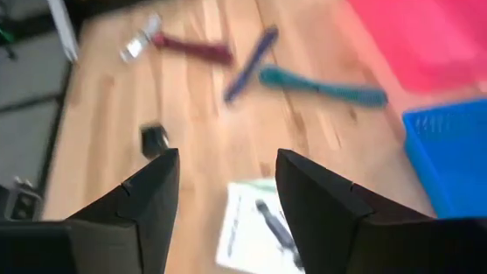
[INFO] L/R of the small blue basket at [447, 129] w.r.t. gripper: Right
[INFO] forward reach from fingertips to the small blue basket at [447, 129]: 180 mm
